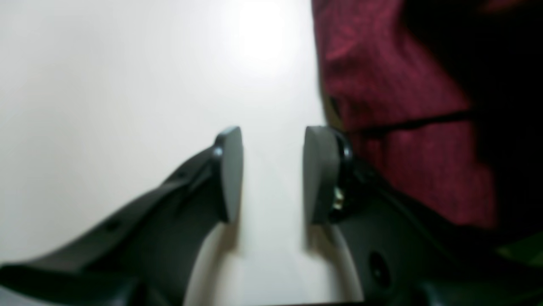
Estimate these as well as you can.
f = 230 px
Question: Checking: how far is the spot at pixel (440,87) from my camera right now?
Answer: 10.2 cm from the camera.

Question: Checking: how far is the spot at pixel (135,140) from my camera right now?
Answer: 12.1 cm from the camera.

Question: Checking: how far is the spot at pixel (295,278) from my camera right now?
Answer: 12.0 cm from the camera.

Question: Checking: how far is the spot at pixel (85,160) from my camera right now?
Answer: 12.0 cm from the camera.

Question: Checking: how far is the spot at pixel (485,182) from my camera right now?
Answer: 10.4 cm from the camera.

